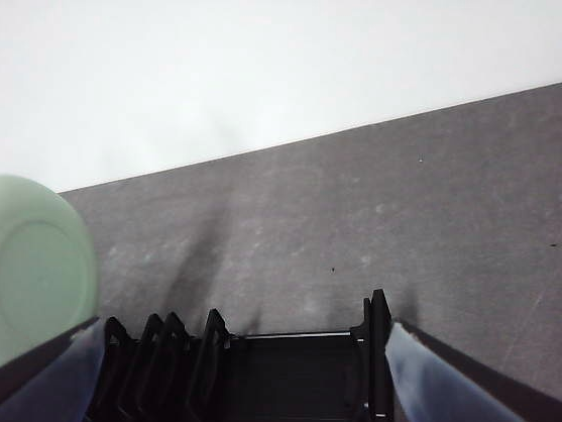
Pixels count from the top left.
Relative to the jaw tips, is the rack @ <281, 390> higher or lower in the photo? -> In the photo, the rack @ <281, 390> appears lower than the jaw tips.
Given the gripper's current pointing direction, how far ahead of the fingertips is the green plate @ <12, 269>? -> Something like 9.4 inches.
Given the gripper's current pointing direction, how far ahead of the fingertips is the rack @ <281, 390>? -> Something like 10.1 inches.
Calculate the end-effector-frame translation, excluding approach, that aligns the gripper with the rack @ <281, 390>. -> It needs 1.4 inches right and 9.2 inches down.
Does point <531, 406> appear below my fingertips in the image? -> Yep.
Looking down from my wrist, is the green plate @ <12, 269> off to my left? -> Yep.
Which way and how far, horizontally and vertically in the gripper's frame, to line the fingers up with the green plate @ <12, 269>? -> It's 7.8 inches left and 3.6 inches down.
